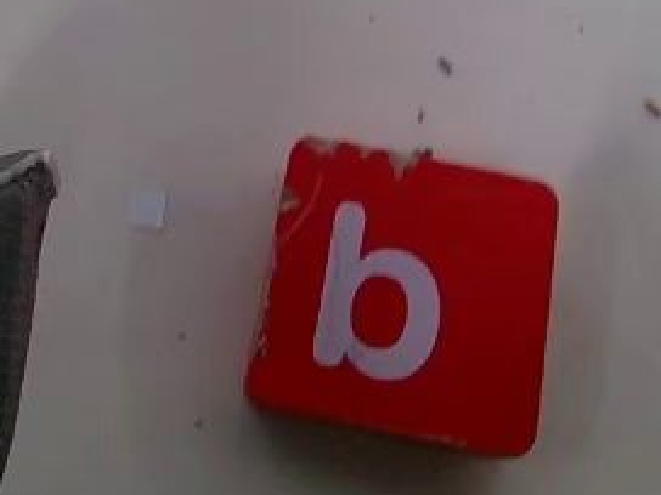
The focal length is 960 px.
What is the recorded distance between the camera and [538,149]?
0.118m

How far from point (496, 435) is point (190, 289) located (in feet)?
0.115

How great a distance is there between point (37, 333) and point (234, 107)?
0.034 metres

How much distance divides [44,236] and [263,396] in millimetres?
30

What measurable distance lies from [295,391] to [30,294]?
0.095 ft

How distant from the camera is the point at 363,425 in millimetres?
99

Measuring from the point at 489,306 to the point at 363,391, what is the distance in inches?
0.64

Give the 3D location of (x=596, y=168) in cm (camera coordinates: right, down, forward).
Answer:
(3.2, -1.0, 11.8)

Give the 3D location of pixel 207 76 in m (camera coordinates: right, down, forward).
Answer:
(-0.015, -0.020, 0.113)

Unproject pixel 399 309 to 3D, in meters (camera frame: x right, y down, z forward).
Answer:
(0.007, 0.006, 0.102)

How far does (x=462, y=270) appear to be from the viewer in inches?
4.10

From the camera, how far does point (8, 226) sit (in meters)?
0.089

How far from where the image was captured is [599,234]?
0.115m

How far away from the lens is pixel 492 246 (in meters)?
0.105

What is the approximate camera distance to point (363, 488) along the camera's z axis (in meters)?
0.105

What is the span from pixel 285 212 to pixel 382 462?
0.028m

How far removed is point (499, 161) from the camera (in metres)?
0.117

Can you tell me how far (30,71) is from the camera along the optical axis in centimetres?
10.8
